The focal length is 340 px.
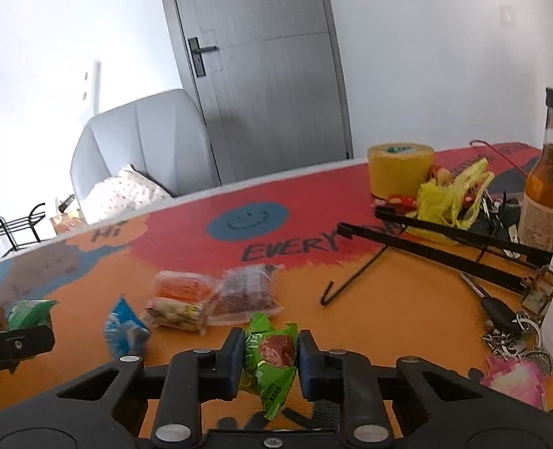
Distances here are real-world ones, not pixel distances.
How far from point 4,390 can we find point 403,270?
14.77 inches

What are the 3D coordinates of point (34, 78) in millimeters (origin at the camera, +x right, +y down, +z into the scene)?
(-1476, -949, 1541)

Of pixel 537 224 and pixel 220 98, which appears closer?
pixel 537 224

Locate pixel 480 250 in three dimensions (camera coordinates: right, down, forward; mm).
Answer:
(182, 19, 260)

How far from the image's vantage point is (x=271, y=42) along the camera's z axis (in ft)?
5.55

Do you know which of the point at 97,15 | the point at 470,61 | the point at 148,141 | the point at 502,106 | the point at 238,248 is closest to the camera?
the point at 238,248

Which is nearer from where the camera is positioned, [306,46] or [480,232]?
[480,232]

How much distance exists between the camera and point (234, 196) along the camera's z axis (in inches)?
18.61

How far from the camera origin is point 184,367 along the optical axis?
8.2 cm

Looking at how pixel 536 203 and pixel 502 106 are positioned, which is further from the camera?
pixel 502 106

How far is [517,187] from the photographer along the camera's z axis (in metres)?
0.36

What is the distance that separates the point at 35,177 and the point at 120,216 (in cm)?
189.8

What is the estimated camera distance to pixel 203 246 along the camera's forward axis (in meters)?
0.36

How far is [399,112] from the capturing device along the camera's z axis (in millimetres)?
1208

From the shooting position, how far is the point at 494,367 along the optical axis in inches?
6.17

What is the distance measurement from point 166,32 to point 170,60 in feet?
0.57

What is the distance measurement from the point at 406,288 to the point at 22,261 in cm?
56.5

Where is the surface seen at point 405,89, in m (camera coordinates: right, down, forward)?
(0.469, -0.501, 1.100)

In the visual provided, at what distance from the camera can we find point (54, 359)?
236mm

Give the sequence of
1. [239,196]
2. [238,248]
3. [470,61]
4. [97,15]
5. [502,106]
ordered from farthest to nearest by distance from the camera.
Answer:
[97,15]
[470,61]
[502,106]
[239,196]
[238,248]

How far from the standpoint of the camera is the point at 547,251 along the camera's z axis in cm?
21.5

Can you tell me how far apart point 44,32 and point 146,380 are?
2.28m

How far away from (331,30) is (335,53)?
14.2 centimetres
